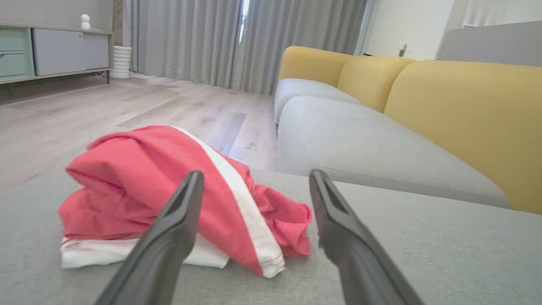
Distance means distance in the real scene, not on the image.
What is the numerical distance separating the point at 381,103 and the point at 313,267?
1657 mm

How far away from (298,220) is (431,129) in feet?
3.64

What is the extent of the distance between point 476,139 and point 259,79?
2.96 metres

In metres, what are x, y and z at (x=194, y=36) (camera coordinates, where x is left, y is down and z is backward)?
(0.978, -1.488, -3.420)

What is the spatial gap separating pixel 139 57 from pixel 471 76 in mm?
3631

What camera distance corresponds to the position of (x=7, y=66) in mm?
1505

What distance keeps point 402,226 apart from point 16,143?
5.067 feet

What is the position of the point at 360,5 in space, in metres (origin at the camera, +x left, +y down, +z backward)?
(-1.076, -1.781, -3.319)

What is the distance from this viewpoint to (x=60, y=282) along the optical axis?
7.81 inches

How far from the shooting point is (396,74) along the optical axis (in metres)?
1.65

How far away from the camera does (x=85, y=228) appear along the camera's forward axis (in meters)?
0.21

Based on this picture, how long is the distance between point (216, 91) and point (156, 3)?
4.562 feet

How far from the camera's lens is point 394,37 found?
2.40 metres

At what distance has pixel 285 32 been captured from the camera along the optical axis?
3.42 meters

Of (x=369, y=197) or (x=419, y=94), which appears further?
(x=419, y=94)

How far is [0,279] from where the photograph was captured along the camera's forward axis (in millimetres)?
191

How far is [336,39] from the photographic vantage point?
11.302ft

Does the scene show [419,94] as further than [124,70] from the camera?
No

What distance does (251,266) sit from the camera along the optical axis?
0.23 meters

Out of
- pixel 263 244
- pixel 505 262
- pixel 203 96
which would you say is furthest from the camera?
pixel 203 96

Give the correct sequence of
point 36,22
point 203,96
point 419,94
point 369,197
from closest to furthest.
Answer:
point 369,197 < point 419,94 < point 36,22 < point 203,96

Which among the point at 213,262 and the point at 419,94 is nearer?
the point at 213,262

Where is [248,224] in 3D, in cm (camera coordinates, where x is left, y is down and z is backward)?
(2.0, 6.3, -23.5)
